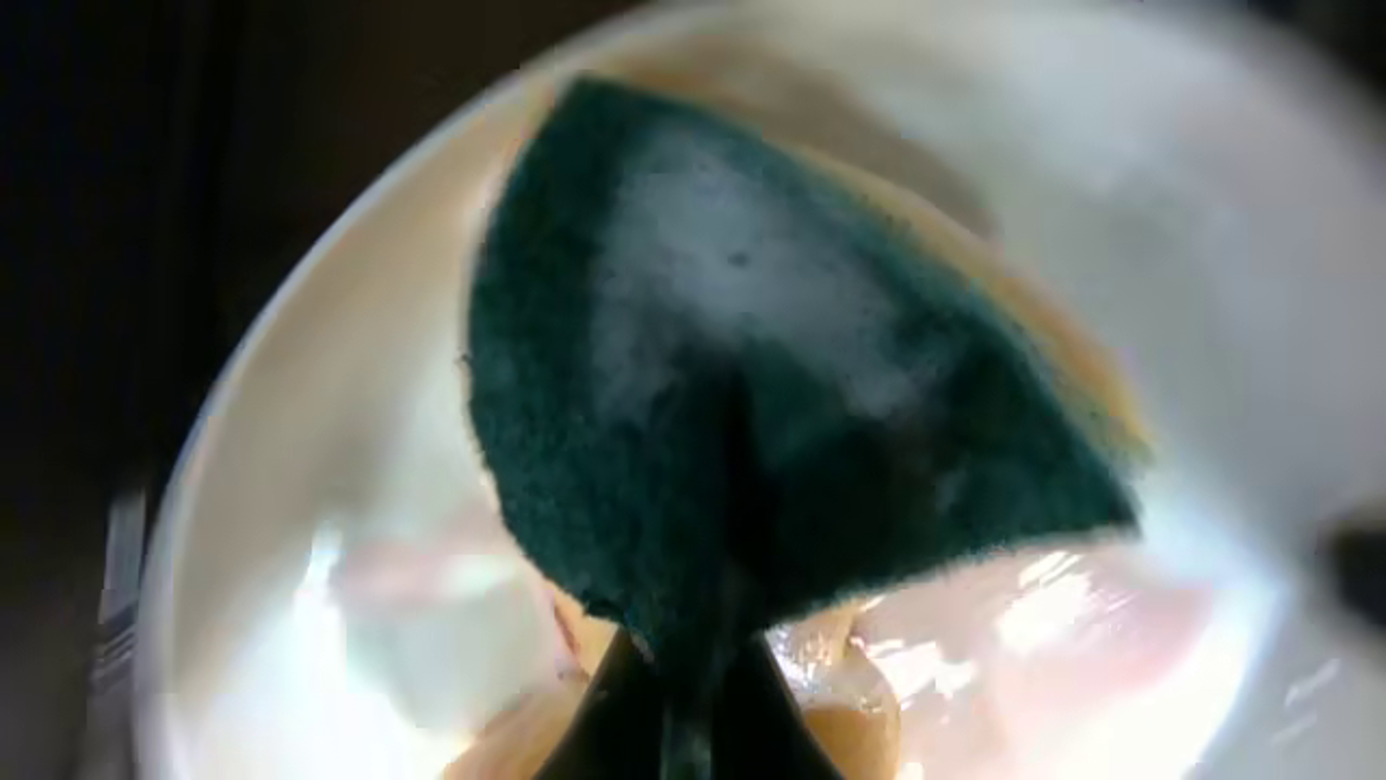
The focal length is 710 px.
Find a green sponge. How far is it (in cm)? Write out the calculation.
Pixel: (776, 432)
Edges: (591, 609), (907, 238)
Span in the image = √((907 − 591)² + (609 − 238)²) = 487 px
Actual span ≈ 6.4 cm
Depth = focal length × actual span ÷ span in the image = 710 × 6.4 ÷ 487 = 9.3 cm
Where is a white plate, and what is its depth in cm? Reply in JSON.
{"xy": [1153, 159], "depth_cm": 10.3}
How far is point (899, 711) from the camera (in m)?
0.12
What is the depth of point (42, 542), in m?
0.10
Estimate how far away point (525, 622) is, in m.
0.11
